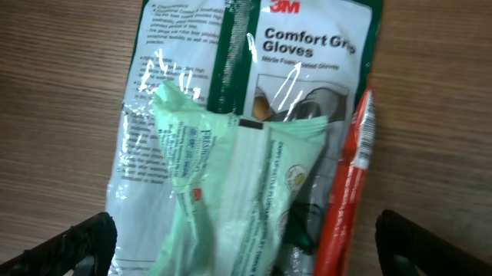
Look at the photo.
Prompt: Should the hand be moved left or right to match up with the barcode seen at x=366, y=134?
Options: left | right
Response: right

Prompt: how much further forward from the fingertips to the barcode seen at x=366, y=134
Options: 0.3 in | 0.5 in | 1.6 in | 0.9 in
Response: 0.9 in

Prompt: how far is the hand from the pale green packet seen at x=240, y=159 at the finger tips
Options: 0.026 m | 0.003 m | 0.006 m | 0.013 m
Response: 0.026 m

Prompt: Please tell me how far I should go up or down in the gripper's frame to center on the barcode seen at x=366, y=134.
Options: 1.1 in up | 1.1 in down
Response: 1.1 in up

